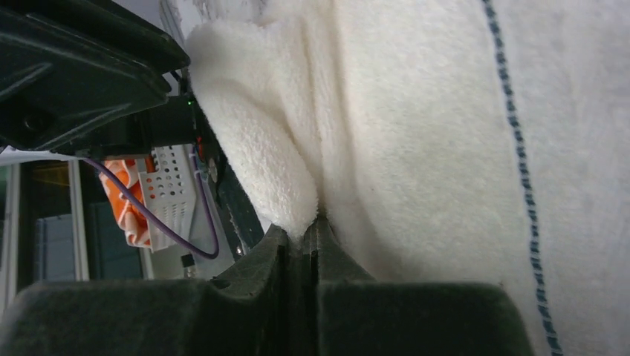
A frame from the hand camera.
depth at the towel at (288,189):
5.0 inches
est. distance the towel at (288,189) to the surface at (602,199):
3.7 inches
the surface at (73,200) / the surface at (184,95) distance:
87.7 inches
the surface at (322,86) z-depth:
5.1 inches
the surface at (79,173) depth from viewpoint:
87.7 inches
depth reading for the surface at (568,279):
2.8 inches
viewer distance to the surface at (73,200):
82.2 inches
